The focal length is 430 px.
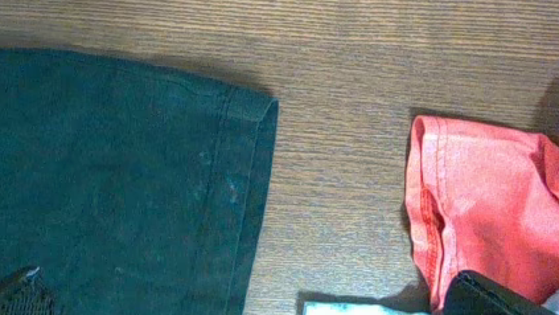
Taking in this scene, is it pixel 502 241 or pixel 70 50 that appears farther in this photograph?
pixel 502 241

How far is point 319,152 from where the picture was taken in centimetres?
26.5

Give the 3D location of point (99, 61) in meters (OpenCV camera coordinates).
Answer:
(-0.106, -0.057, 0.243)

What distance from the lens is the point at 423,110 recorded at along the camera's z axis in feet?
0.905

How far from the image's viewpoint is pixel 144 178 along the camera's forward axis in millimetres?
246

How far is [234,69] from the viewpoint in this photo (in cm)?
26.0

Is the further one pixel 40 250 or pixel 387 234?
pixel 387 234

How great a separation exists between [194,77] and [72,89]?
72 mm

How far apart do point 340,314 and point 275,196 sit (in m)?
0.077

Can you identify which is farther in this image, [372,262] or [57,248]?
[372,262]

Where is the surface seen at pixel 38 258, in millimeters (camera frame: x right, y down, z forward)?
(-137, 57, 236)

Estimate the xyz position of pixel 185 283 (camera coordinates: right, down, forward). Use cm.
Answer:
(-5.4, 7.2, 24.8)

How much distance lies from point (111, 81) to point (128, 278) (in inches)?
4.51

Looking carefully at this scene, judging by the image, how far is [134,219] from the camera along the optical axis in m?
0.244

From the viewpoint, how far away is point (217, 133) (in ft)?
0.827

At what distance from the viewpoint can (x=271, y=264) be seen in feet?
0.844

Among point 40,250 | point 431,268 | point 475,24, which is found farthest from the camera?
point 475,24

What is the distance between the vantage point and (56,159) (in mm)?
238

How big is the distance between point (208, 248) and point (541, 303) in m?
0.200

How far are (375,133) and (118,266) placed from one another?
0.173 metres

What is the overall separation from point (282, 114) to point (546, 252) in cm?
18.0

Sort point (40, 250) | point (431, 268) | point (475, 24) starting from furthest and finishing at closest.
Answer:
point (475, 24)
point (431, 268)
point (40, 250)

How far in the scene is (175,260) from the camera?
0.247 m
